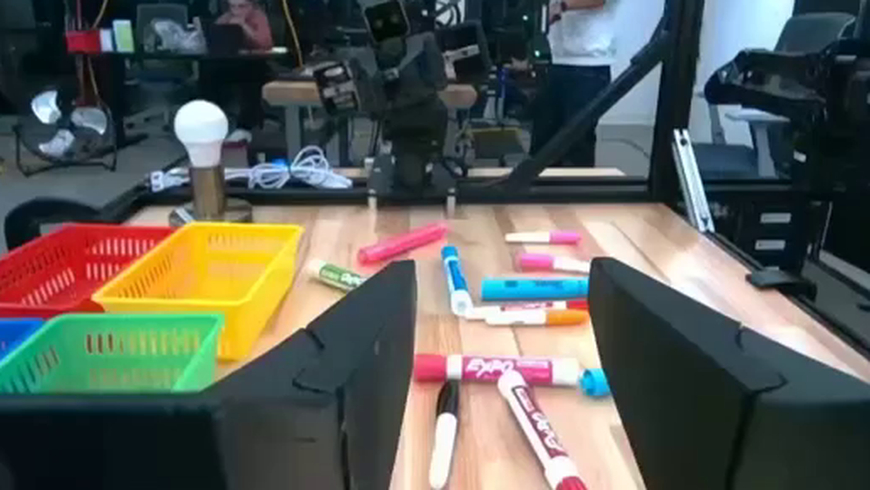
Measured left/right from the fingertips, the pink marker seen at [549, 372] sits 5.4 centimeters to the right.
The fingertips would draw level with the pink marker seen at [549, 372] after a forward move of 22.5 centimeters.
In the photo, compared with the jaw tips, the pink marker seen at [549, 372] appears lower.
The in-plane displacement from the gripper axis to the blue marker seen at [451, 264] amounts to 1.8 centimeters to the left and 19.6 centimeters down.
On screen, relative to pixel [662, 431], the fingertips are higher.
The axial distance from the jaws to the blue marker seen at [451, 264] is 38.6 centimeters.
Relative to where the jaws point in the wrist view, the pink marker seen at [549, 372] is 19.9 centimeters down.
